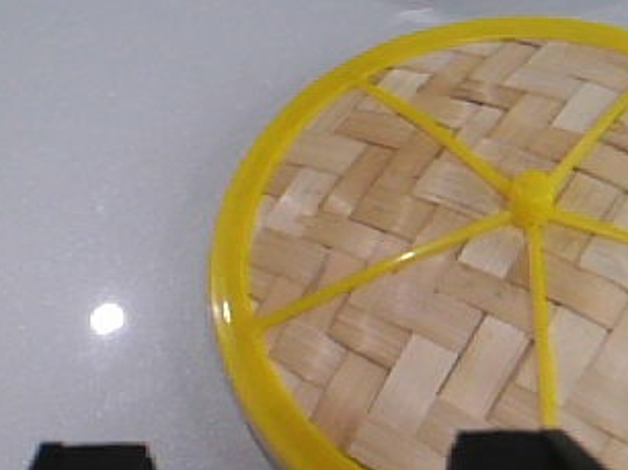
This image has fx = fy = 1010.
Using depth, how far is the point at (395,105) from the point at (479,105), in centimeters? Number only. Answer: 3.1
Using depth, how far is the point at (109,1) from the point at (325,255), in centimeters? Number only. Answer: 19.2
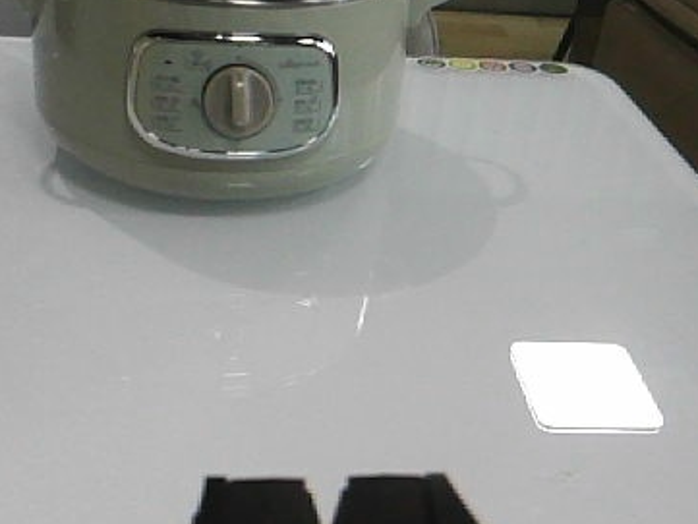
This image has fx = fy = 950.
Using depth, how far is the point at (654,174) from the point at (62,370), in centimeters? Number only. Answer: 46.0
Using depth, how far is the point at (370,122) from the point at (412,294), in centimeters? Number only. Answer: 12.8
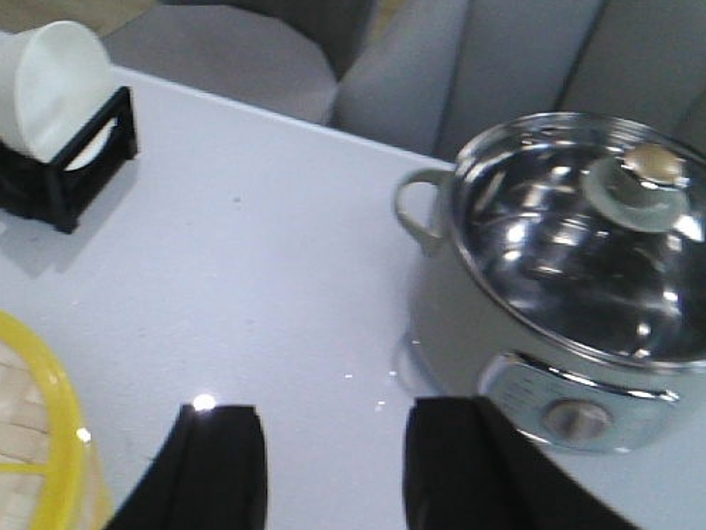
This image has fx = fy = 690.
Using depth, how far is the point at (403,522) from the point at (696,50), in centimeters? Number only. Answer: 59.0
Using depth, how far is the point at (180,436) from the point at (491,225), in centimeters? Number only. Answer: 39.8
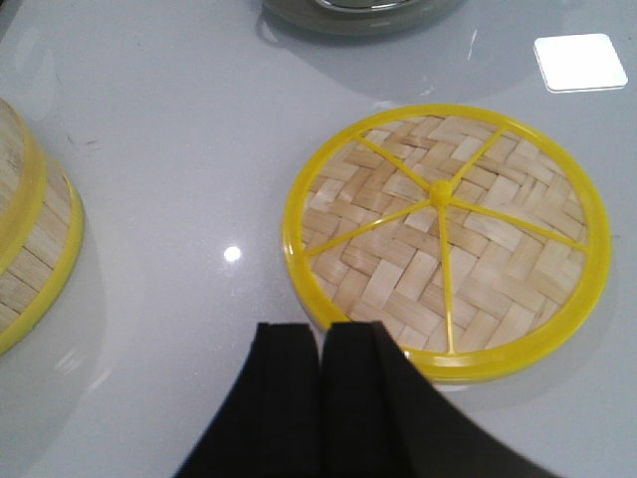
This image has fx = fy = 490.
Using depth, how far is the point at (427,395) from the point at (419,112), in centimeters? Number only. Answer: 33.8
Using depth, how far is the point at (237,53) from the point at (403,305), in centimeters? Number only. Answer: 32.0
